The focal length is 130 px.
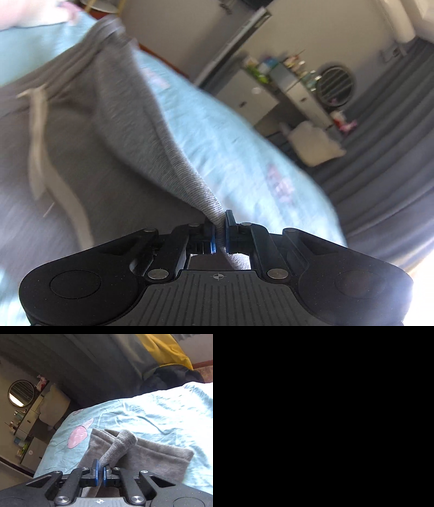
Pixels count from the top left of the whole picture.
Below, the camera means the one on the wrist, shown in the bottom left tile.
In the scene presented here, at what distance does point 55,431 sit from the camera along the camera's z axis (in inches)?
61.73

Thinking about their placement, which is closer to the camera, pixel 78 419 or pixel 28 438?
pixel 78 419

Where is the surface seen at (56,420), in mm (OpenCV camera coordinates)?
(-567, -6, 1351)

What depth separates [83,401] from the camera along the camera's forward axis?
5.322ft

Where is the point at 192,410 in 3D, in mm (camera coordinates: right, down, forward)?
(162, -22, 199)

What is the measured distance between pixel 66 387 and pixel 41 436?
0.698 meters

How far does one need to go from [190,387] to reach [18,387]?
6.581 feet

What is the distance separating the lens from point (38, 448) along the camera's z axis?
52.52 inches

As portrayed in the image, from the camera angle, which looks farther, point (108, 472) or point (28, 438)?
point (28, 438)

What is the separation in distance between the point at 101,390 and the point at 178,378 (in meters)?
0.808

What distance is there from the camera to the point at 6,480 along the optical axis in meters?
1.306

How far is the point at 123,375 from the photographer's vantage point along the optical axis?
95.8cm

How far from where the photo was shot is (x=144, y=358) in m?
0.777

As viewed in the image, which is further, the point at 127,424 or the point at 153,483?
the point at 127,424

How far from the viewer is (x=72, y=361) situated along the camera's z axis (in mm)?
1082

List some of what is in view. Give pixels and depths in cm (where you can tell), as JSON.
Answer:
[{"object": "sheet", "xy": [166, 419], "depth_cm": 22.6}, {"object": "ribbed grey cuff", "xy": [119, 446], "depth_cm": 13.8}, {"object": "round mirror", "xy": [21, 393]}]

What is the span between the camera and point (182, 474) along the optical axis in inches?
5.42

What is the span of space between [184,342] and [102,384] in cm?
83.0
